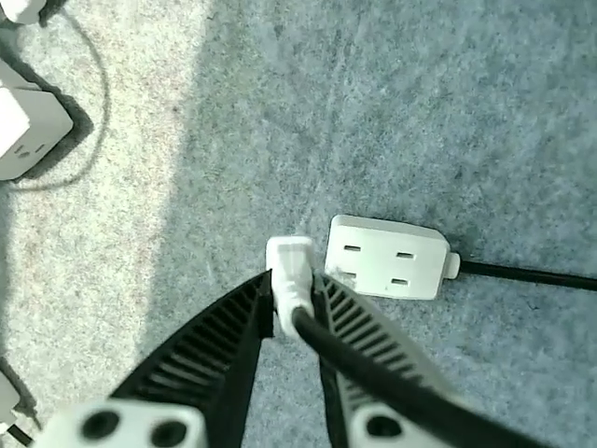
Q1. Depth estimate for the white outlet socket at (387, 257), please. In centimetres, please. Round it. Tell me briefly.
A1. Looks like 18 centimetres.

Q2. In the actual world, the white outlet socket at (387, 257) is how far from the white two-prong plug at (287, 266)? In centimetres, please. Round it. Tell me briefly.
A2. About 6 centimetres.

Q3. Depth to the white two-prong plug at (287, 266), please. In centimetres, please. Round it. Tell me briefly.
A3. Somewhere near 13 centimetres.

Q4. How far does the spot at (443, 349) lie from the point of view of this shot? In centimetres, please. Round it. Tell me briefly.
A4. Roughly 21 centimetres.

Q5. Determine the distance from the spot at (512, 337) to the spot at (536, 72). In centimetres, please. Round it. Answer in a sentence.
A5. The distance is about 12 centimetres.

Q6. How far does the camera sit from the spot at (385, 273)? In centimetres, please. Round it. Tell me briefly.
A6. Somewhere near 18 centimetres.

